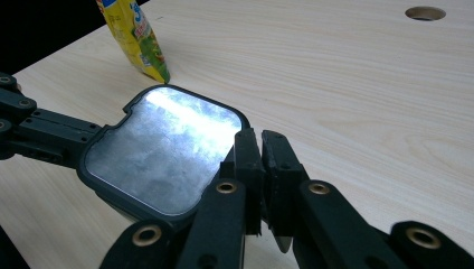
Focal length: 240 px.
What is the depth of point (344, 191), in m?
0.193
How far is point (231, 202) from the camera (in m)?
0.063
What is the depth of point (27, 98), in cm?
13.5
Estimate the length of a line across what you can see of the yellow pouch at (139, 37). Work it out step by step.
True size ≈ 4.4 cm
Edge pixels: (121, 46), (152, 31)
Size in pixels = √((152 - 121)² + (46 - 31)²) = 34 px
